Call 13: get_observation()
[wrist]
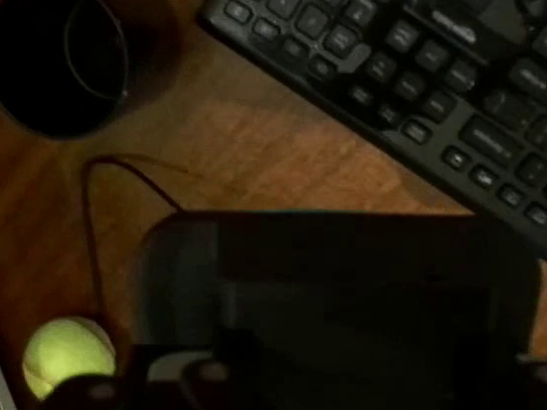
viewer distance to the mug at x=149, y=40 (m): 0.390
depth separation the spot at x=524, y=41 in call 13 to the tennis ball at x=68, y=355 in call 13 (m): 0.063
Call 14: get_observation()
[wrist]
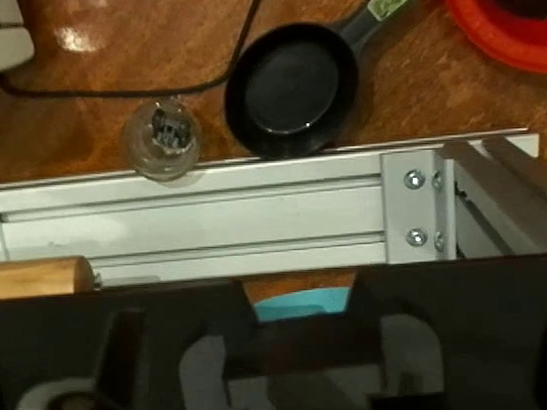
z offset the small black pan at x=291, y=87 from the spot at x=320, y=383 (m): 0.278
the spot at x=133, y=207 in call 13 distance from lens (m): 0.484
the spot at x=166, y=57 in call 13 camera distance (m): 0.428
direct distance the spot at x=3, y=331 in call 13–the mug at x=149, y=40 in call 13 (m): 0.268
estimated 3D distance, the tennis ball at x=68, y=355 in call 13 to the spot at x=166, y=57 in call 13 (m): 0.203
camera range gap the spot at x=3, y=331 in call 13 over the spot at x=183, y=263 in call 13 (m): 0.376
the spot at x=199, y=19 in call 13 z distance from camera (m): 0.423
